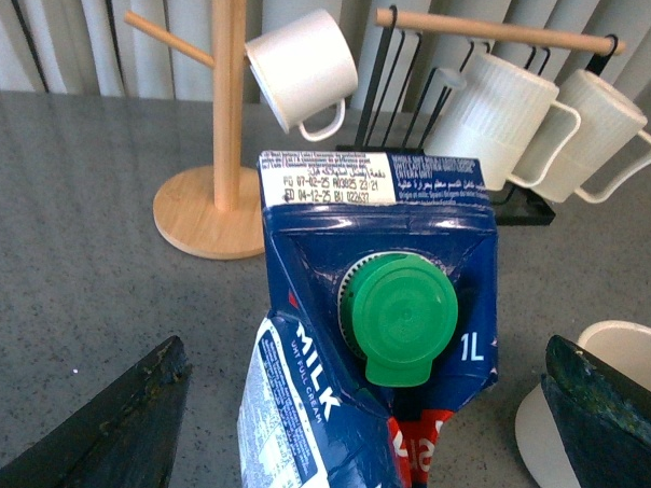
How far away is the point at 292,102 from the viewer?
1.011 ft

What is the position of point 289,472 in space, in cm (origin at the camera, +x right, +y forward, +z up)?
(-1.4, 16.1, -8.7)

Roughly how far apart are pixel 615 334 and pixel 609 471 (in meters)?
0.211

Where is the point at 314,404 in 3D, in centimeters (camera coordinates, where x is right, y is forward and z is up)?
(-0.4, 15.3, -5.8)

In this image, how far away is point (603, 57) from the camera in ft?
1.344

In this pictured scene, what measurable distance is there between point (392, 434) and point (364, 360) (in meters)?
0.018

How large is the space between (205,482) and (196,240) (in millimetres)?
184

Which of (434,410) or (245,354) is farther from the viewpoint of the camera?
(245,354)

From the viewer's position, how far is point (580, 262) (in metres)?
0.444

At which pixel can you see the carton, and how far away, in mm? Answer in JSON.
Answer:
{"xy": [379, 267], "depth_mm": 106}

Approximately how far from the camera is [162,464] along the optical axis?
0.280 ft

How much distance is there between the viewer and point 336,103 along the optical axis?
35.1 cm

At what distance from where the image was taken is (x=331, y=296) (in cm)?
10.9

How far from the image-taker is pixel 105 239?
1.147 feet

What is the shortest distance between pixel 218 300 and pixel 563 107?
32.1 cm

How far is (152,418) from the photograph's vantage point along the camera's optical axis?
8.0cm

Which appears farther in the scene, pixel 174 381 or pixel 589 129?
pixel 589 129
